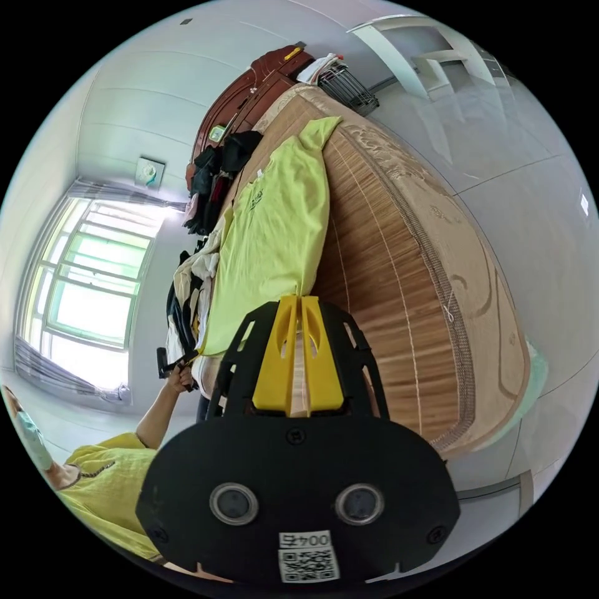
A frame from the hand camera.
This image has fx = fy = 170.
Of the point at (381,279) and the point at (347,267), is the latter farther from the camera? Yes
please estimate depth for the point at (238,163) 119.3 centimeters
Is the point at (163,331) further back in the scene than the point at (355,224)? Yes
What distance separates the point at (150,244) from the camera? 190.2 centimeters
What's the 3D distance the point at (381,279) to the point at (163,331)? 239.2 centimeters
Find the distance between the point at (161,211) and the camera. 206.9 centimeters
